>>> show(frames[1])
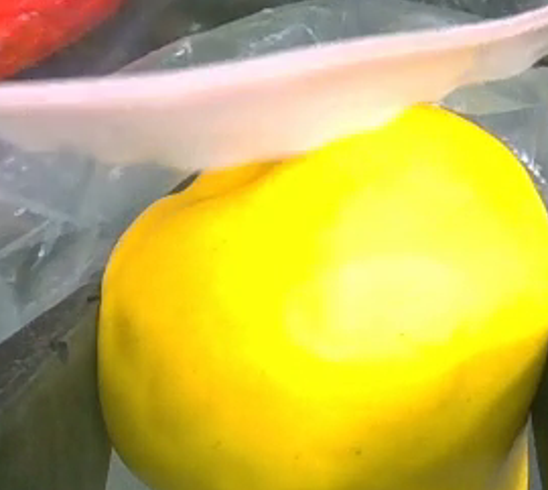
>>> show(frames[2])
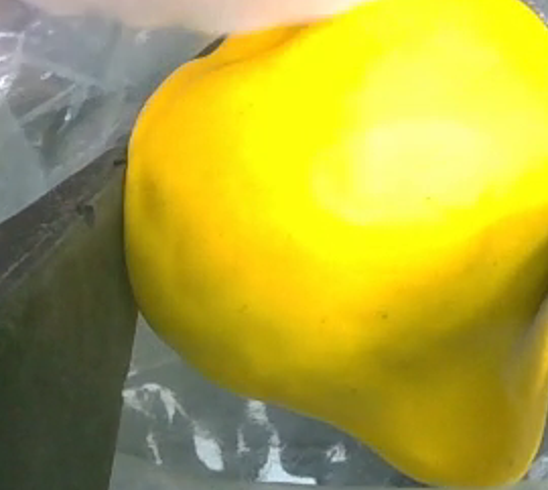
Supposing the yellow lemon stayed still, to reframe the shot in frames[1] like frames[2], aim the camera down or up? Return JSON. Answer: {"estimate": "down"}
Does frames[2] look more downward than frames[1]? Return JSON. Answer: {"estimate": "yes"}
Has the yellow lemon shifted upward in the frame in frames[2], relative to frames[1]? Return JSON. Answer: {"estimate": "yes"}
